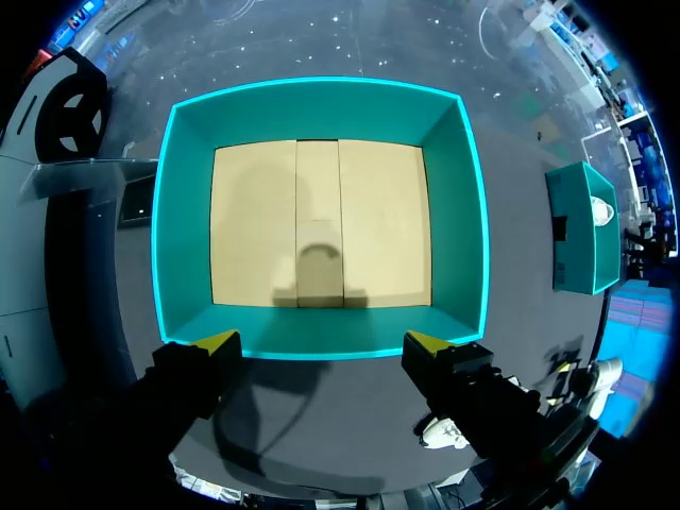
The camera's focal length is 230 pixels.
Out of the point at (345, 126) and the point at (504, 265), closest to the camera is the point at (345, 126).
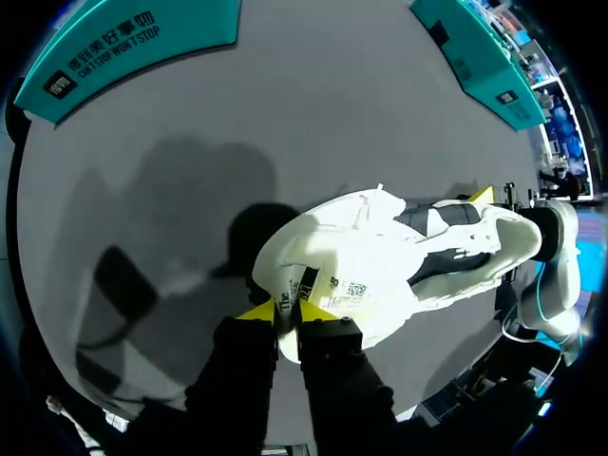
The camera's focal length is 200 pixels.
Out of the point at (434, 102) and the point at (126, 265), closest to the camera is the point at (126, 265).
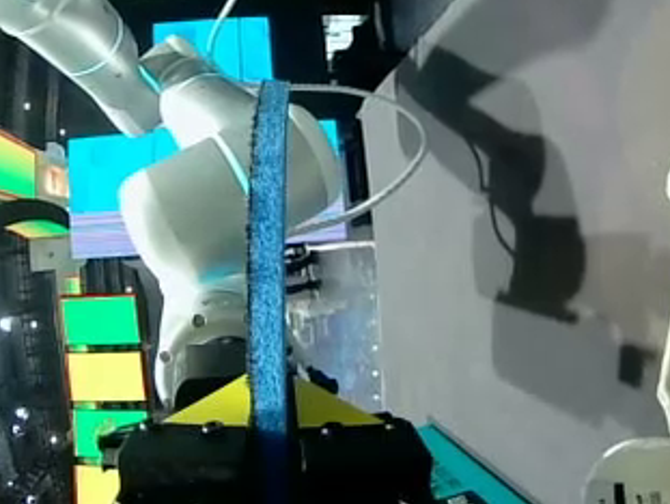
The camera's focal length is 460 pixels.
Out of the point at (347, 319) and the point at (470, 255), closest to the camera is the point at (470, 255).
